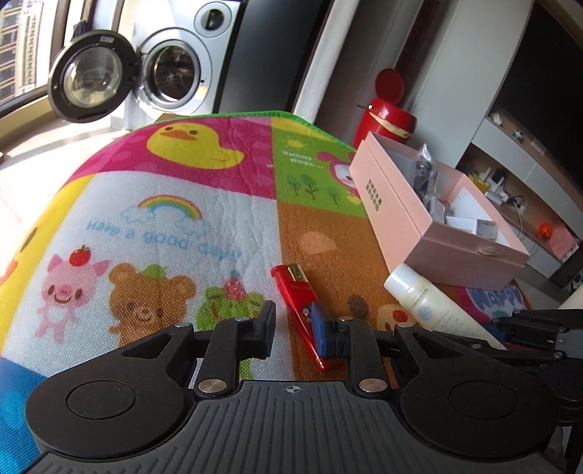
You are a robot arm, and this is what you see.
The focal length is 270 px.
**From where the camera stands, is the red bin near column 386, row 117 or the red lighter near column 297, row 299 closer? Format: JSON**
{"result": "red lighter"}

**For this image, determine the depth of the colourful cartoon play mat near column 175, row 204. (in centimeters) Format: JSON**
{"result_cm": 21.8}

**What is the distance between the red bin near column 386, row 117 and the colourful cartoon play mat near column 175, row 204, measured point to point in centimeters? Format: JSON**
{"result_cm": 113.6}

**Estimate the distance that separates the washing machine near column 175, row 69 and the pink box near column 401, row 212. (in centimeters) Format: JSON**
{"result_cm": 149.0}

